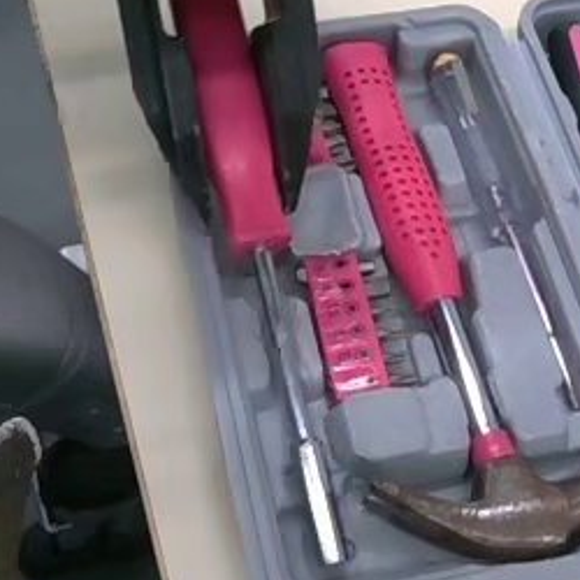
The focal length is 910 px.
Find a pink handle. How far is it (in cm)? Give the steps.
Pixel: (205, 1)
Edge pixels: (201, 114), (262, 100)
Apparent span = √((262 − 201)² + (114 − 100)²) = 63 px
True span ≈ 1.7 cm
Depth = focal length × true span ÷ apparent span = 910 × 1.7 ÷ 63 = 24.6 cm
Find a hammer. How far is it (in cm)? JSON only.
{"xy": [520, 518], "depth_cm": 23.6}
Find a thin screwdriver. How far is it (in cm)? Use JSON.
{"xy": [453, 93], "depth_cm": 30.0}
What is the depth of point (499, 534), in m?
0.23
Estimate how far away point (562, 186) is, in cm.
27.8
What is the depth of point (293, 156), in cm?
24.9
